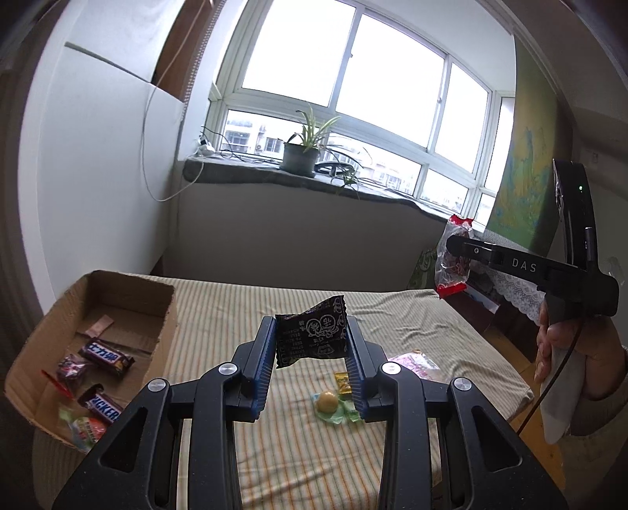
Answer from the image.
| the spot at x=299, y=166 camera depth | 829 mm. |
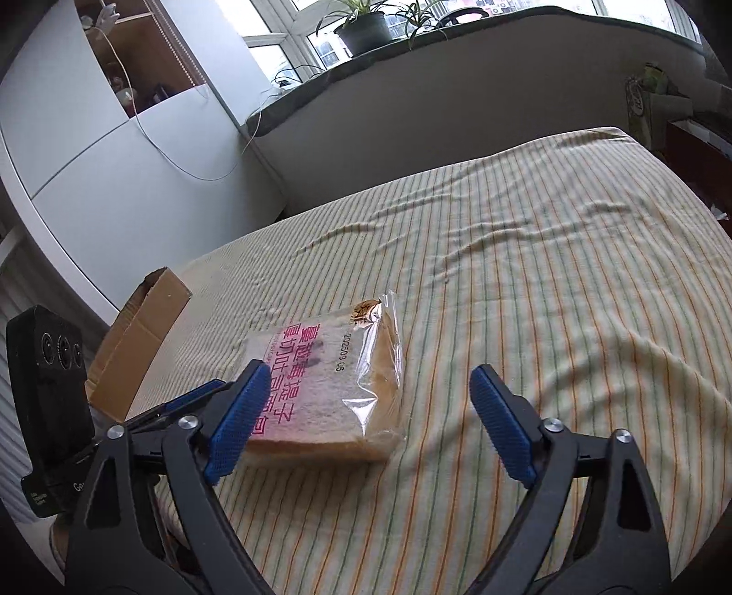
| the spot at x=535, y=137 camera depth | 525 mm. |
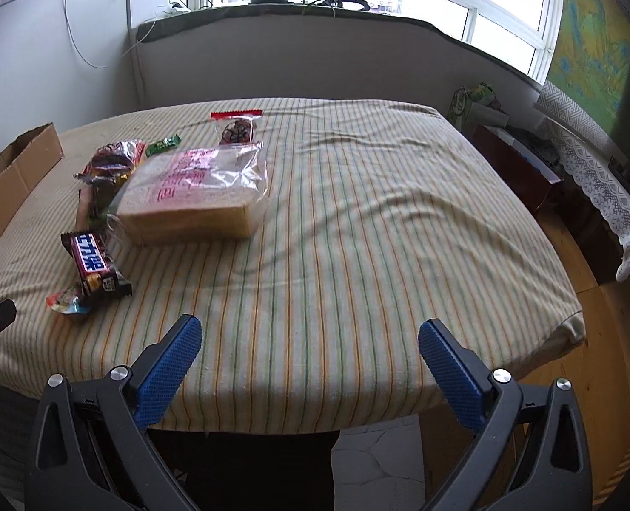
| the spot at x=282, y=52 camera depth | 576 mm. |
